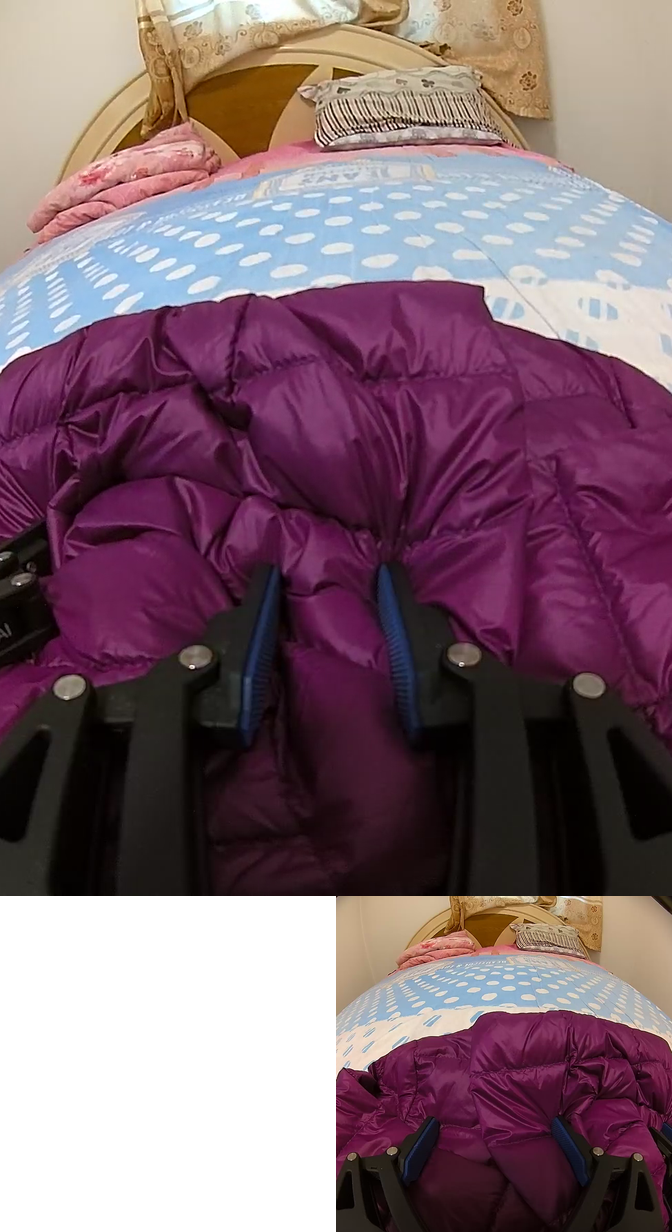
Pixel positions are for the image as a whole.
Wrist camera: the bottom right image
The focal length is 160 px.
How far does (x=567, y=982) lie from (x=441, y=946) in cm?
94.2

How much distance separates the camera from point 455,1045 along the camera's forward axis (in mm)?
129

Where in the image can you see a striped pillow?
[546,937]

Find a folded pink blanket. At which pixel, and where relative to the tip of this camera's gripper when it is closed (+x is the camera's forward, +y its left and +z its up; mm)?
[438, 946], offset (680, 422, 865)

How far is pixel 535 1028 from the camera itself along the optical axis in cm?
10.7

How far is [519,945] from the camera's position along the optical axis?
3.141ft

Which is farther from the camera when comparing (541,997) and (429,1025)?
(541,997)

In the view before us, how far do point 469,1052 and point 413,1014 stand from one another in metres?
0.20

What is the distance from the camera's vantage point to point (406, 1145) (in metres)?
0.06

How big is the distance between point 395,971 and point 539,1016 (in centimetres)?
126.0

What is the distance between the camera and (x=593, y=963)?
0.85 metres

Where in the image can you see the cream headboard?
(430,931)

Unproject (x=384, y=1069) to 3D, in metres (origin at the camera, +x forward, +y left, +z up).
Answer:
(0.117, 0.111, -0.003)

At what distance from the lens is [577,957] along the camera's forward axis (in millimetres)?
958

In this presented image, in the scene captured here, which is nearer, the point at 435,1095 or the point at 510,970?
the point at 435,1095

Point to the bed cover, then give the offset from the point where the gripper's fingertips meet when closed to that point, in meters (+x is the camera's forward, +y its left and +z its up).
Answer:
(492, 983), offset (0.212, 0.016, 0.231)

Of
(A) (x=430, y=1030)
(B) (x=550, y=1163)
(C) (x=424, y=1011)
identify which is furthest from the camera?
(C) (x=424, y=1011)

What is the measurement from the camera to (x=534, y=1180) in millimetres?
65

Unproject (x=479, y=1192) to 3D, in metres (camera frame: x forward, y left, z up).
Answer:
(0.063, 0.012, -0.068)

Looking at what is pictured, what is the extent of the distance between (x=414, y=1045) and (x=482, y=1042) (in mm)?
67

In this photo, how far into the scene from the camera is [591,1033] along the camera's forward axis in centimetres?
10.7
